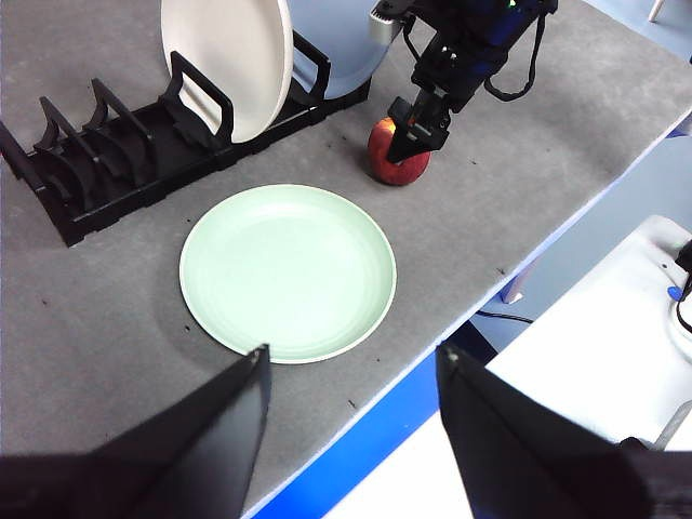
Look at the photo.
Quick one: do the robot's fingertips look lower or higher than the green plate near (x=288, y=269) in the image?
Lower
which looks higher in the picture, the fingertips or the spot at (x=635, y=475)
The fingertips
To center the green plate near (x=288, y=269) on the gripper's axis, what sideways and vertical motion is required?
Left: 2.5 inches; down: 4.1 inches
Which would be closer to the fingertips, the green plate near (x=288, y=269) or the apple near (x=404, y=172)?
The green plate
